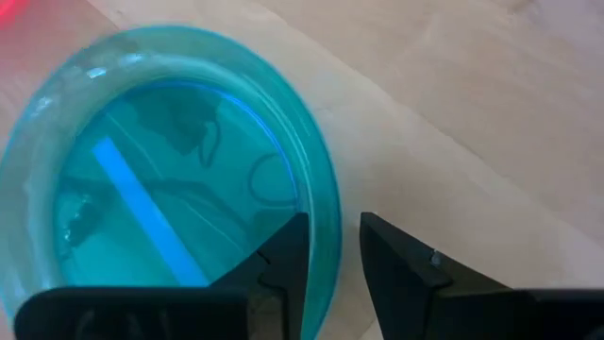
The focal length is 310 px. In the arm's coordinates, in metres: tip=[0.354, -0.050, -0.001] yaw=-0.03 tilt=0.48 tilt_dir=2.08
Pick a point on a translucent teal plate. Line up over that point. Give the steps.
Translucent teal plate: at (166, 161)
Spot straight below the gripper: (336, 222)
Gap right in the picture ~ -0.075 m
Gap up in the picture ~ 0.025 m
Picture right, in the arm's axes = (cos(yaw), sin(yaw)) = (cos(-0.03), sin(-0.03)) = (1.000, -0.030)
Picture up, in the arm's axes = (-sin(yaw), cos(yaw)) = (0.030, 1.000)
Move = gap right * picture right + gap up * picture up = -0.075 * (1.000, -0.030) + 0.025 * (0.030, 1.000) = (-0.074, 0.027) m
Target = tip + move = (0.354, -0.050) + (-0.074, 0.027) = (0.280, -0.023) m
Length of the move = sqrt((-0.074)**2 + 0.027**2) = 0.079 m
Lined up before the move (within 0.02 m)? 0.079 >= 0.02, so no
